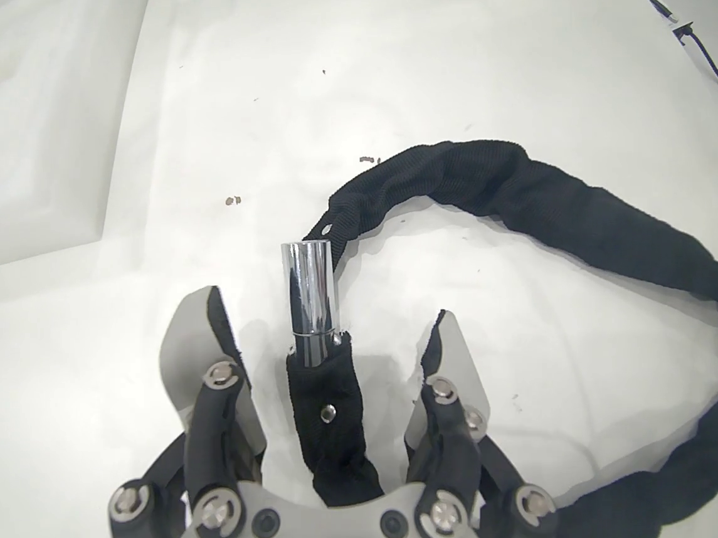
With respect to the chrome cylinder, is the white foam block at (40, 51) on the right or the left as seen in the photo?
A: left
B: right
A
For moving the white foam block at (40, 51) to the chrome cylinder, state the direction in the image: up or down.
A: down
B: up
A
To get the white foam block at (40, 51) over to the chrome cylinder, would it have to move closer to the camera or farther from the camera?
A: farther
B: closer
B
